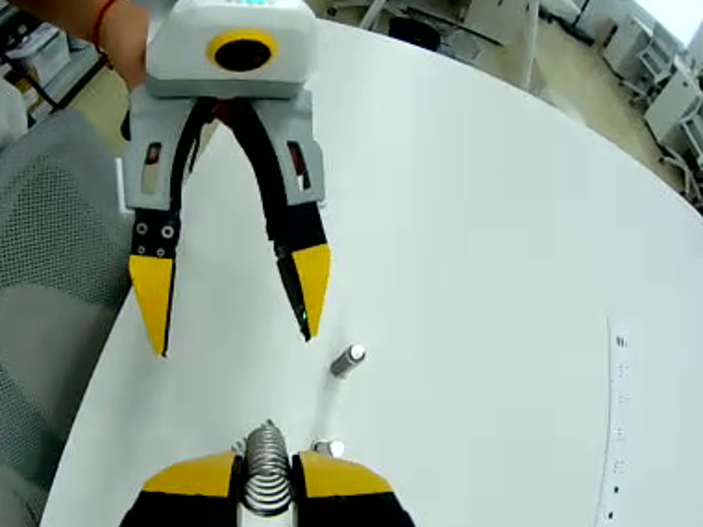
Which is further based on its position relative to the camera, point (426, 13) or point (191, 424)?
point (426, 13)

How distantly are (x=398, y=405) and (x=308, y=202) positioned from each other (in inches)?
8.96

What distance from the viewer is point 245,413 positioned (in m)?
0.305

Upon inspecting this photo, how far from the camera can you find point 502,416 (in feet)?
1.192

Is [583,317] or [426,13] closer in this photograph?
[583,317]

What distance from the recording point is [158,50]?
0.132 meters

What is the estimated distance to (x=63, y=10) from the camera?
0.172 meters

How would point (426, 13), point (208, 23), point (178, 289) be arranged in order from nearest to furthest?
point (208, 23) → point (178, 289) → point (426, 13)

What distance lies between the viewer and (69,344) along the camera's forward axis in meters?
0.298

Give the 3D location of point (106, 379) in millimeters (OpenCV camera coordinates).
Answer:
(-210, 104, 281)

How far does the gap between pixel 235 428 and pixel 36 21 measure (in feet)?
6.032

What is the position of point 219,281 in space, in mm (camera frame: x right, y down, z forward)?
(-125, 18, 354)

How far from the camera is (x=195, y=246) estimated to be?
36.5 centimetres

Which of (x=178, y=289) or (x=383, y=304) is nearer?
(x=178, y=289)

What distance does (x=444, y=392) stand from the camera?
0.360 meters

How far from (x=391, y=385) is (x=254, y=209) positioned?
0.227 metres

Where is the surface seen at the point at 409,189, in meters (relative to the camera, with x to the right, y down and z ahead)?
(0.073, -0.090, 0.471)

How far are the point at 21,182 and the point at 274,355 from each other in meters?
0.270

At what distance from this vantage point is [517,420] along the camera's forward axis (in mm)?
366

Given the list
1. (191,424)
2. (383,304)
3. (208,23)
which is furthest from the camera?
(383,304)

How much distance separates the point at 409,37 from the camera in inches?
73.12

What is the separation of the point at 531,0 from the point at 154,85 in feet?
8.178

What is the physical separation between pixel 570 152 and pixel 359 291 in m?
0.537
